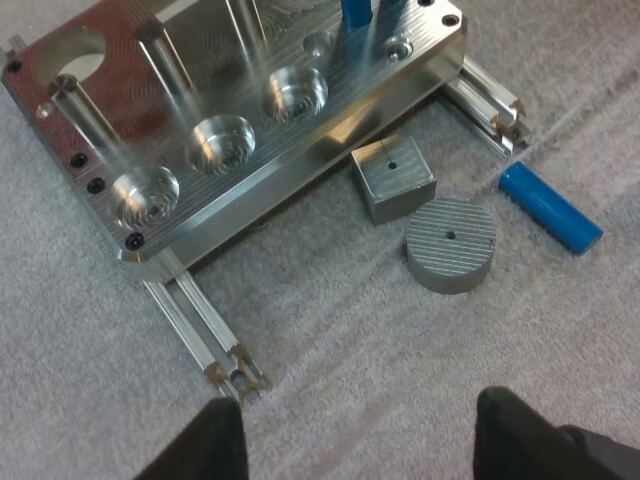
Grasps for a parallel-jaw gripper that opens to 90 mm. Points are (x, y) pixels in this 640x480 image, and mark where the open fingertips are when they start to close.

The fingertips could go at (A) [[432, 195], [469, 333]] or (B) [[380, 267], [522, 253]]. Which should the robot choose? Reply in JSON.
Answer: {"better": "B", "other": "blocked"}

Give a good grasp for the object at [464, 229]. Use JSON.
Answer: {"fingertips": [[388, 244], [510, 259]]}

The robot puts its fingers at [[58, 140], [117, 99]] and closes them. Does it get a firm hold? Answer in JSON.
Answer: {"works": true}

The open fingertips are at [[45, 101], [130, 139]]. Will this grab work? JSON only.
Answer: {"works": true}

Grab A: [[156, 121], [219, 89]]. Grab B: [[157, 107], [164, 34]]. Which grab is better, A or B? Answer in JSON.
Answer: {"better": "B", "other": "misses"}

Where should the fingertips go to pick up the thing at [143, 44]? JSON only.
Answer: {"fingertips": [[138, 84], [199, 54]]}

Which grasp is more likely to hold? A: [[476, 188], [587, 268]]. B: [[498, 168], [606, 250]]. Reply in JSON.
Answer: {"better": "B", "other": "slips"}

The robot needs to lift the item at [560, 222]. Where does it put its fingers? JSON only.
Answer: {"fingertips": [[521, 231], [571, 191]]}

